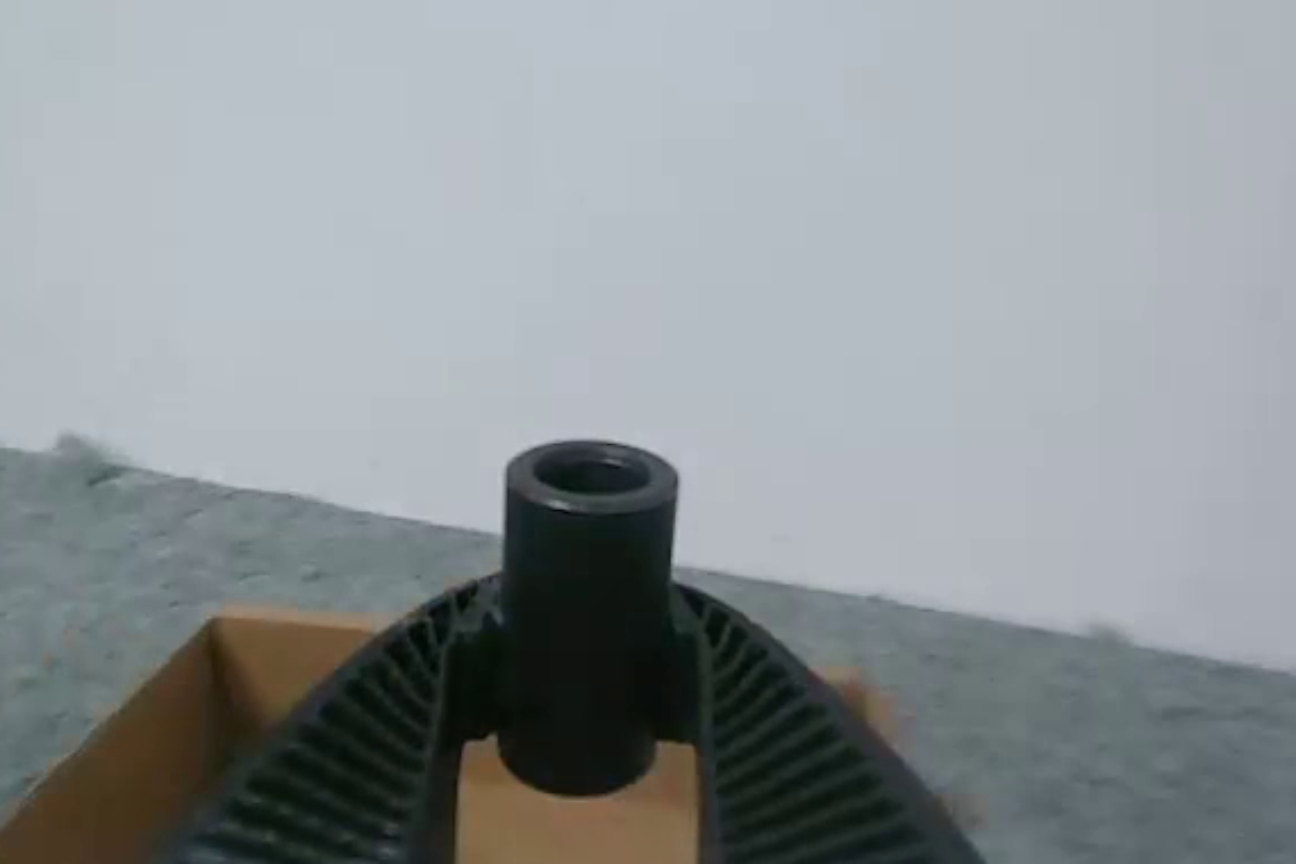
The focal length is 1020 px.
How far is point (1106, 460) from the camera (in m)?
0.314
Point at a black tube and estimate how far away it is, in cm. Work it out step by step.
Position in the image: (587, 505)
Edges: (582, 795), (592, 442)
Size in the image = √((592 - 582)² + (795 - 442)²) = 353 px
True size ≈ 3.9 cm
Depth = focal length · true size / size in the image = 1020 · 3.9 / 353 = 11.3 cm
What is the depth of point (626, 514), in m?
0.105
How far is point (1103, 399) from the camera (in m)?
0.309
